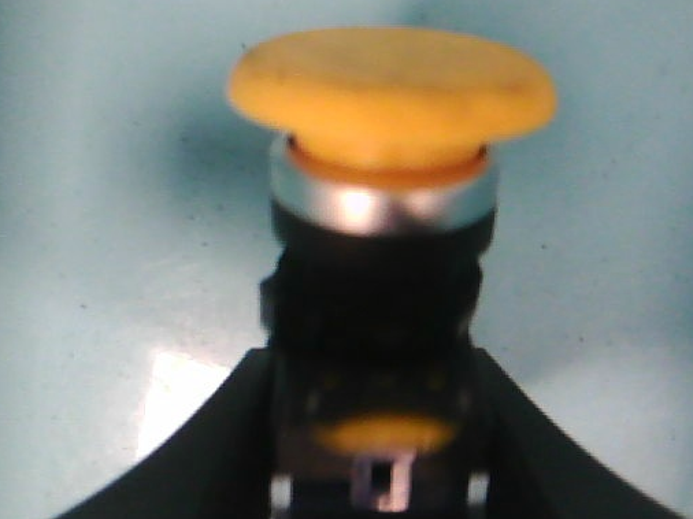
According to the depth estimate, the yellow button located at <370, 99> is 7.5cm from the camera.
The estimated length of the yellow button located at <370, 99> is 4.3cm.
